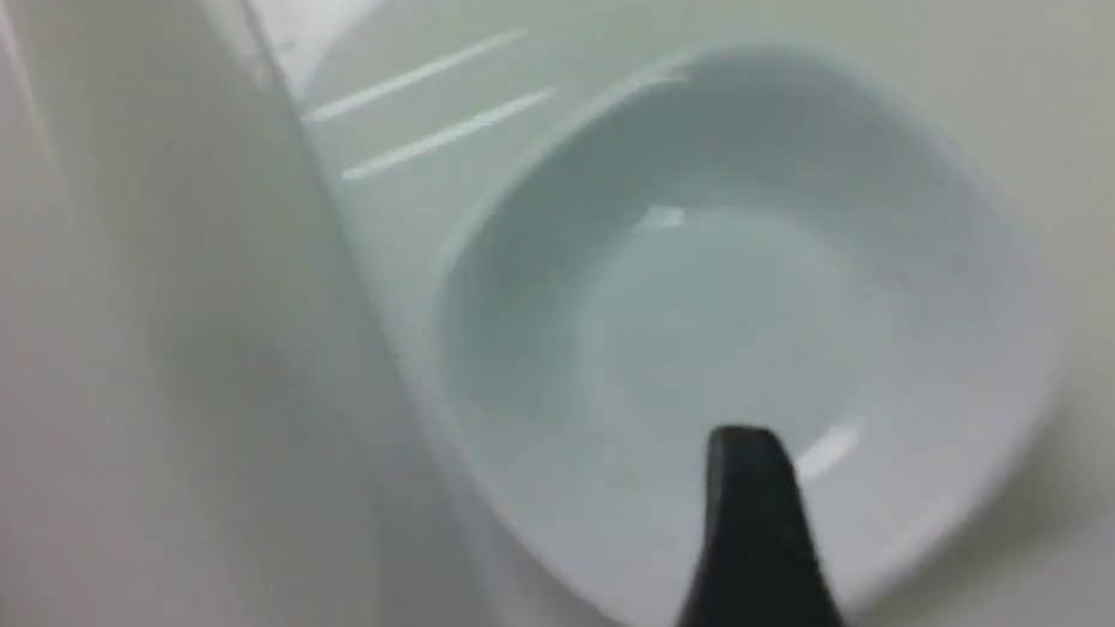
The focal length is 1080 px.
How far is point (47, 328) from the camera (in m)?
0.131
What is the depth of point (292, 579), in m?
0.153
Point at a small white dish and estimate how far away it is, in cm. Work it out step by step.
Position in the image: (743, 260)
Endpoints: (524, 546), (950, 153)
Apparent size = √((950 − 524)² + (546 − 153)²) = 580 px
Actual size ≈ 14.9 cm
Distance = focal length × actual size ÷ apparent size = 1080 × 14.9 ÷ 580 = 27.7 cm
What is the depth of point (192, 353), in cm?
14.8
